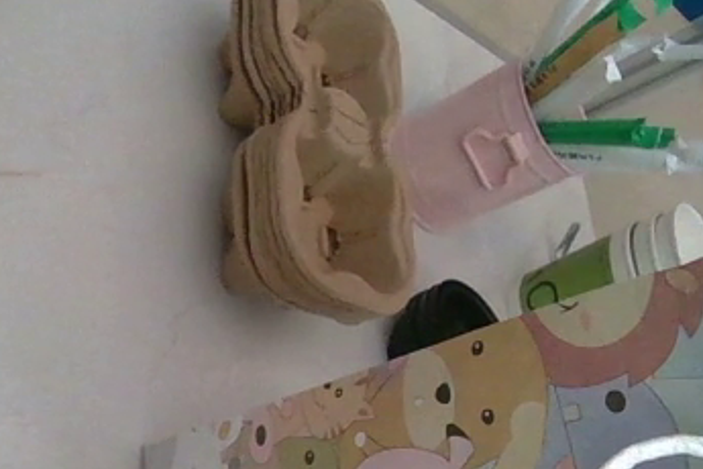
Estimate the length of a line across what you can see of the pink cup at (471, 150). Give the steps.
Physical size ≈ 8.3 cm
Endpoints: (446, 99), (498, 205)
Apparent size = √((498 − 446)² + (205 − 99)²) = 118 px
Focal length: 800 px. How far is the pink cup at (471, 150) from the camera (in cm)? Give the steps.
Distance from the camera = focal length × physical size ÷ apparent size = 800 × 8.3 ÷ 118 = 56.3 cm
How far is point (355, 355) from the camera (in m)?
0.51
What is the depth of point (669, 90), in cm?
86.4
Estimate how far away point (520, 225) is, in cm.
72.0
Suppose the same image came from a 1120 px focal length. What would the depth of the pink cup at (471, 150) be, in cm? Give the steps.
Distance from the camera = focal length × physical size ÷ apparent size = 1120 × 8.3 ÷ 118 = 78.8 cm
